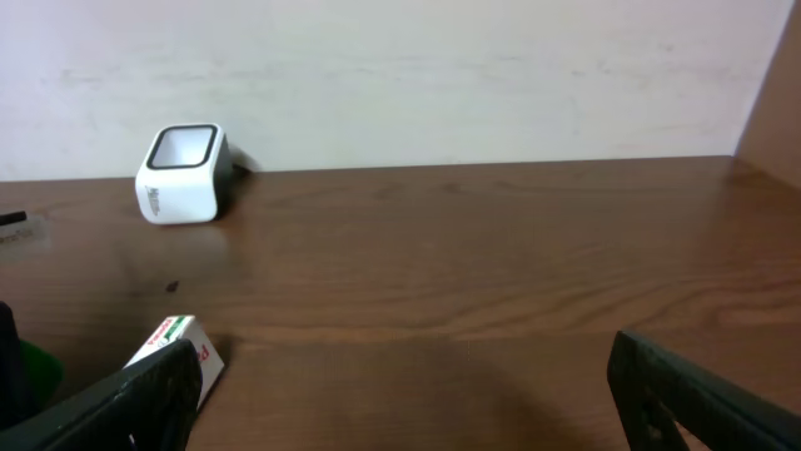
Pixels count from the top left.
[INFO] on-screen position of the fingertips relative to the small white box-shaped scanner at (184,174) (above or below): below
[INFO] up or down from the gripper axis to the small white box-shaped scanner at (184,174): down
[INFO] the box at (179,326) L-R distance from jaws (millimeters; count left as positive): +143
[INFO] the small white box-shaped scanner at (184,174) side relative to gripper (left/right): left
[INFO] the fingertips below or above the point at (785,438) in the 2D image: above
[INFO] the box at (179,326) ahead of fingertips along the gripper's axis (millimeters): 140
